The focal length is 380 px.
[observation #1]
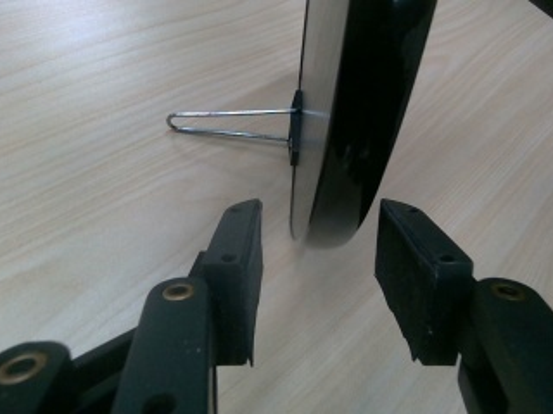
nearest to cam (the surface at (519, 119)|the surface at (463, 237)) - the surface at (463, 237)
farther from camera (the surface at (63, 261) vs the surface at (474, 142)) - the surface at (474, 142)
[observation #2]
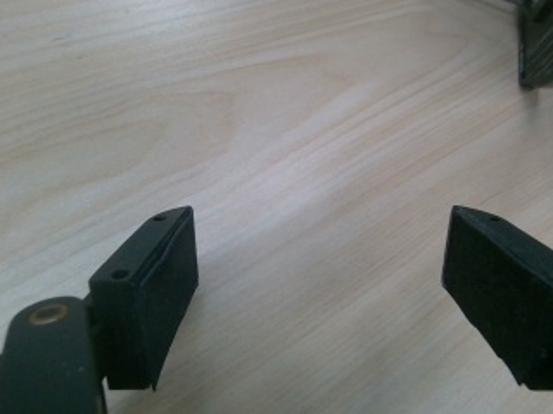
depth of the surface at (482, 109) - 17.7 centimeters
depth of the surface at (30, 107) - 13.0 centimeters
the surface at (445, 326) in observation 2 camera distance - 13.1 centimeters
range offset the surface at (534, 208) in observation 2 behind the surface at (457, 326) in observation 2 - 2.9 centimeters
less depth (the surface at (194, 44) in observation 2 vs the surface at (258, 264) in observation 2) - the surface at (258, 264) in observation 2
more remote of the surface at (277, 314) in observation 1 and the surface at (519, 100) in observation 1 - the surface at (519, 100) in observation 1
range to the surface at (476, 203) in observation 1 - 24.4 centimeters
